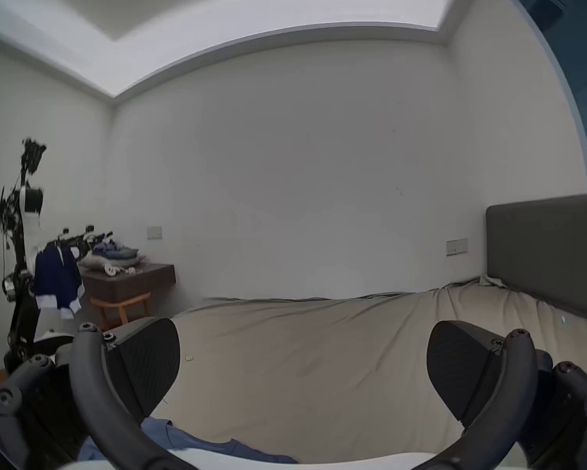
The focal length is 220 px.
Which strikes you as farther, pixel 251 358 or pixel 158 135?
pixel 158 135

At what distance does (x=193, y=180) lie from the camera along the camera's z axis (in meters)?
1.48

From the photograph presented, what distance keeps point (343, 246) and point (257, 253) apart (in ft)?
1.80

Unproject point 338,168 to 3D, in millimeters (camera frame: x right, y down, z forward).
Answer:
(279, -407, 1300)

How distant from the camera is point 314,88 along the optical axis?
128.8 cm

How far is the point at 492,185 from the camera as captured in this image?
1.07 m

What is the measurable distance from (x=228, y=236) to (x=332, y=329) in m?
0.90

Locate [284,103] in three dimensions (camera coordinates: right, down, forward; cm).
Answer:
(-7.0, -88.8, 133.3)

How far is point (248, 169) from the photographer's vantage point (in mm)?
1405

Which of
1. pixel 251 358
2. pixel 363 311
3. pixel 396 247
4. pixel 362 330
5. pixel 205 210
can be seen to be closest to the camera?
pixel 251 358

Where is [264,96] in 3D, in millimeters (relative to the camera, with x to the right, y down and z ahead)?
(-216, -972, 1356)

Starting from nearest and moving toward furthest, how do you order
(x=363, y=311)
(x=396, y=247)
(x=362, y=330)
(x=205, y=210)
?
(x=362, y=330) < (x=363, y=311) < (x=396, y=247) < (x=205, y=210)

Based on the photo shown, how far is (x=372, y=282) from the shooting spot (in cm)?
131.1

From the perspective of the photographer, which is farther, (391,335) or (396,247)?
(396,247)

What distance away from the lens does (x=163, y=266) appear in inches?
57.24

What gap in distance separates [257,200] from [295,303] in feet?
2.28

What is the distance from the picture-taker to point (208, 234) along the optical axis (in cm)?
148.5

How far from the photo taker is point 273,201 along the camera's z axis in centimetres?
138.7

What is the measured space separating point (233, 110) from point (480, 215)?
190.5cm

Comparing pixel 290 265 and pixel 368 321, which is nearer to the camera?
pixel 368 321

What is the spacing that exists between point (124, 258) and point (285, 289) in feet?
3.94

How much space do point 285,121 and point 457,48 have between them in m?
1.48

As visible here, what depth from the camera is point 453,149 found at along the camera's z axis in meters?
1.14
